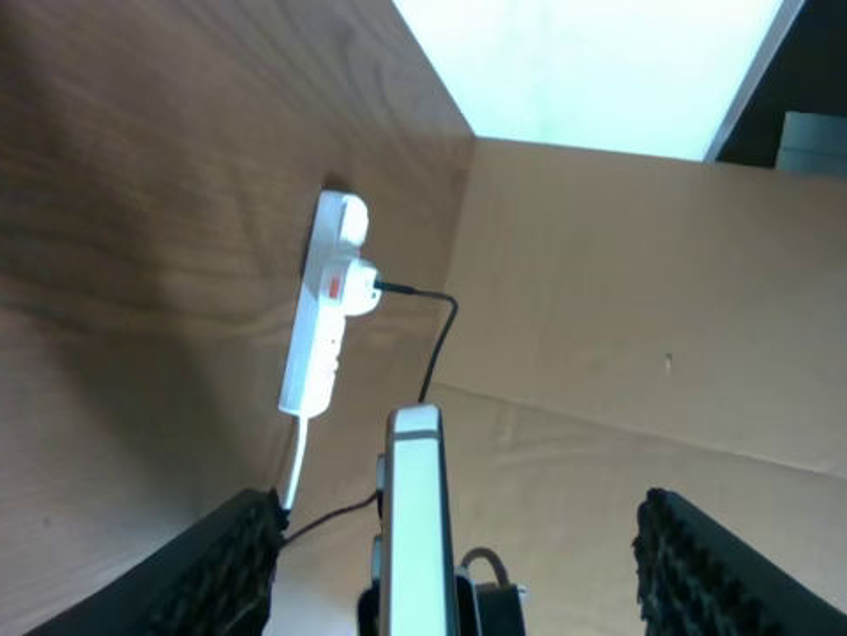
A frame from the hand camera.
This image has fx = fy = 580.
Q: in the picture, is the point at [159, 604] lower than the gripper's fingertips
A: Yes.
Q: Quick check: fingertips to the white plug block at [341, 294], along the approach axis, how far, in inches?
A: ~14.9 inches.
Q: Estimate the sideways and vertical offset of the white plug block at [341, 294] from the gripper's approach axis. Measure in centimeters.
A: 10.6 centimeters left, 12.5 centimeters down.
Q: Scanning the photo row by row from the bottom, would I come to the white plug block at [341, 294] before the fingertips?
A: No.
